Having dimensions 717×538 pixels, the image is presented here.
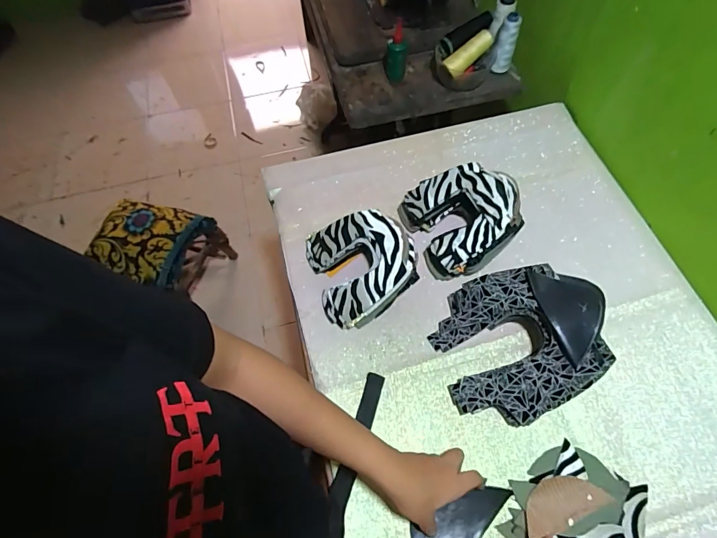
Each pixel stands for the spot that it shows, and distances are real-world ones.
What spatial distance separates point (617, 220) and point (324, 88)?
1.39 m

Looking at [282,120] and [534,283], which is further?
[282,120]

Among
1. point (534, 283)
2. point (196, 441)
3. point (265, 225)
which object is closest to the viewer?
point (196, 441)

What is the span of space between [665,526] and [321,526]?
423 millimetres

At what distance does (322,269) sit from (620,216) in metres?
0.52

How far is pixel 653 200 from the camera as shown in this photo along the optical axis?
2.200 ft

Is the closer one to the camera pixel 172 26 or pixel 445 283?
pixel 445 283

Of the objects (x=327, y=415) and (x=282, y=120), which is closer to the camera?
(x=327, y=415)

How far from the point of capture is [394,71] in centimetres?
83.9

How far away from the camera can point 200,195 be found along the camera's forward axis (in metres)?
1.66

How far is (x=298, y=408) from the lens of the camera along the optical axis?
388 mm

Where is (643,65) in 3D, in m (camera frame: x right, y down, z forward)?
(0.438, -0.312, 0.610)

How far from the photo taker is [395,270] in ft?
1.89

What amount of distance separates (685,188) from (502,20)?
48.1 centimetres

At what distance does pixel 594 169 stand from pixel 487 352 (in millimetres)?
421

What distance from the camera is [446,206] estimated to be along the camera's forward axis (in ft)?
2.15

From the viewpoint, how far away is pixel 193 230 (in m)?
1.18

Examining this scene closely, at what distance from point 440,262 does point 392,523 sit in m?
0.35

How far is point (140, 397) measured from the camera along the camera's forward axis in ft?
0.67

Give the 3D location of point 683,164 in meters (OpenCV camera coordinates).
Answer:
(0.485, -0.156, 0.593)

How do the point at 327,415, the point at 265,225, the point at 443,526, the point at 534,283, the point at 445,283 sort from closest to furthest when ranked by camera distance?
1. the point at 327,415
2. the point at 443,526
3. the point at 534,283
4. the point at 445,283
5. the point at 265,225

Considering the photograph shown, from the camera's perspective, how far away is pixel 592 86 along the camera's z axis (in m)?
0.72

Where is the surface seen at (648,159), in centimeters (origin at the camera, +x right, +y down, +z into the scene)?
(47.2, -17.9, 64.8)
